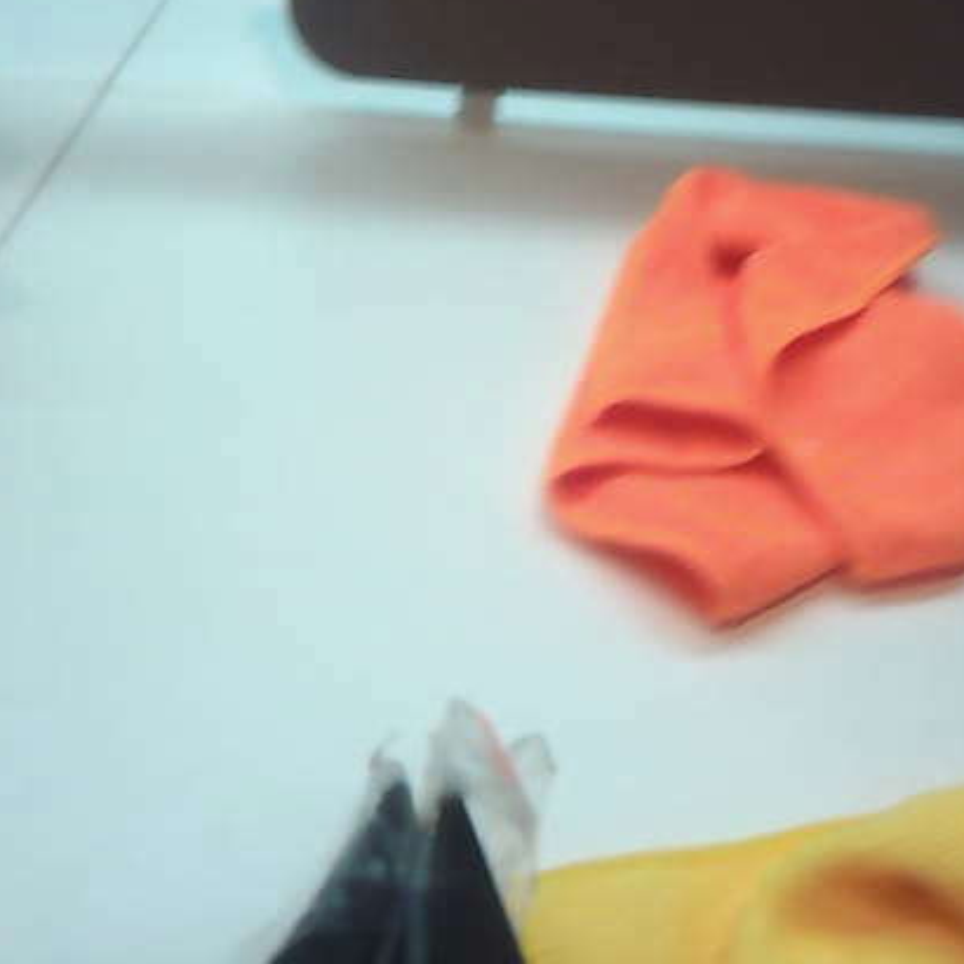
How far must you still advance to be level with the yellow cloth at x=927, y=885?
72 mm.
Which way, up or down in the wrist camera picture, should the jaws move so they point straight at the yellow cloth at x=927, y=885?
Down.
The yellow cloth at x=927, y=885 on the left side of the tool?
No.
